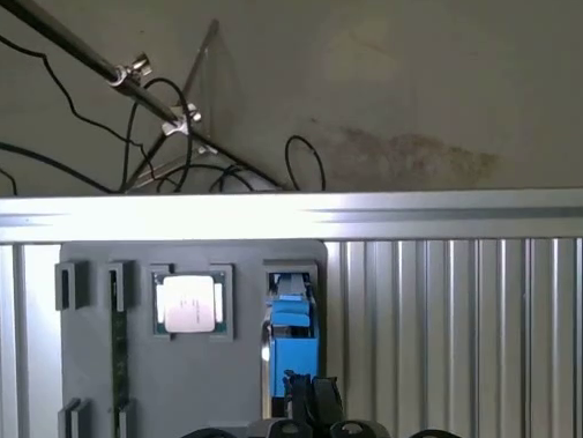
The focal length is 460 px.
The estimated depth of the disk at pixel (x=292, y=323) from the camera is 0.189 m.
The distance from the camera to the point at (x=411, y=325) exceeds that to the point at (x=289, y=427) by 0.247 m.
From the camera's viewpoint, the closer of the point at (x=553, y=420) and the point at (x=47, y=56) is the point at (x=553, y=420).
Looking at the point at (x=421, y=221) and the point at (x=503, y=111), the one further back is the point at (x=503, y=111).
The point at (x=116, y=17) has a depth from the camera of 1.187 m.
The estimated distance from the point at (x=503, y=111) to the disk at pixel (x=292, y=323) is 1.184 m.
